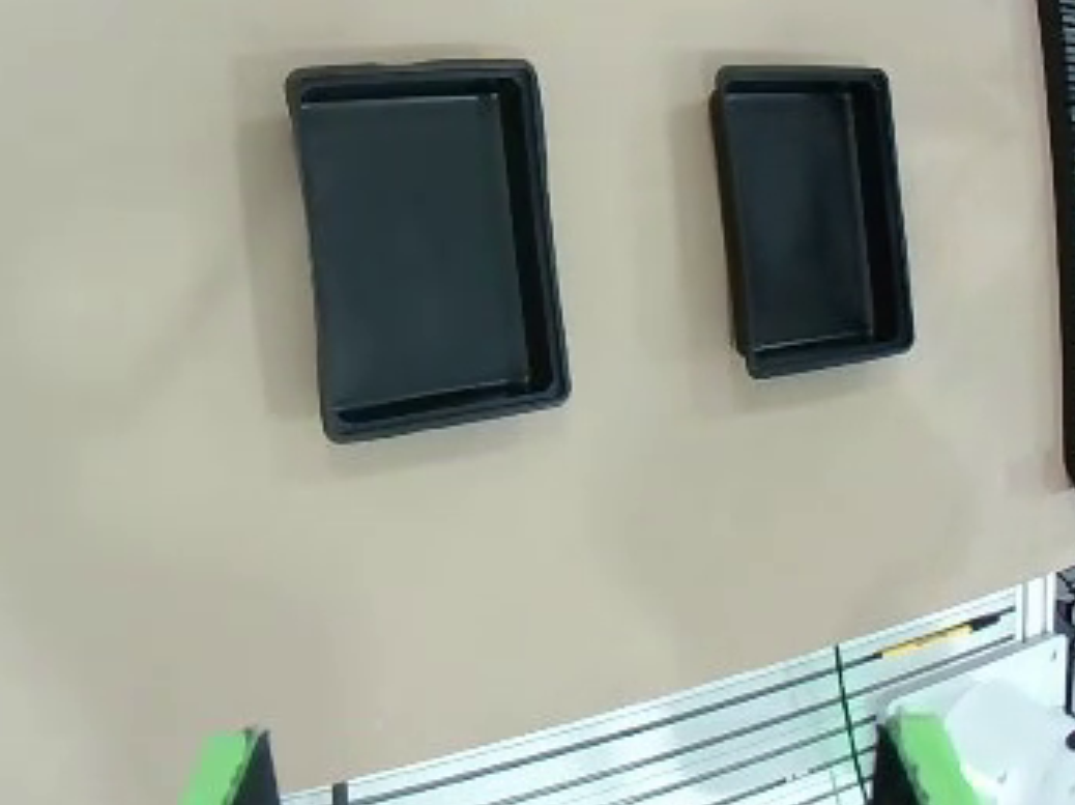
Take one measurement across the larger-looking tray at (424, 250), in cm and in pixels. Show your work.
Physical size ≈ 19.3 cm
Edges: (410, 63), (448, 428)
Size in the image = sqrt((448 - 410)^2 + (428 - 63)^2) = 367 px
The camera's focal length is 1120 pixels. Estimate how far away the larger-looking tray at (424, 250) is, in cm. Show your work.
Depth = focal length * physical size / size in the image = 1120 * 19.3 / 367 = 58.9 cm
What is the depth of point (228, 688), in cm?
57.2
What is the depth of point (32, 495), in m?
0.52
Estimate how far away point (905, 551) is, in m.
0.78
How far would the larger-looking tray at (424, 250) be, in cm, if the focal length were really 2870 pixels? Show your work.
Depth = focal length * physical size / size in the image = 2870 * 19.3 / 367 = 150.9 cm
